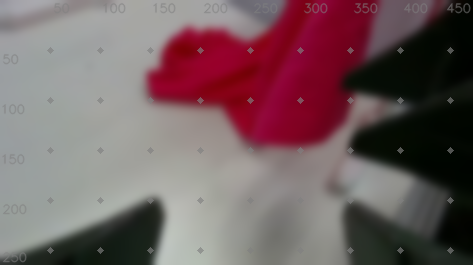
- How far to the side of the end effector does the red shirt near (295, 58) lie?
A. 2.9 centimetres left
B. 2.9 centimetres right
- B.
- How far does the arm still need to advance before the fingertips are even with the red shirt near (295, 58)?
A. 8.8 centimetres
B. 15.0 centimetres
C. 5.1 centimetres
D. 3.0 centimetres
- B.
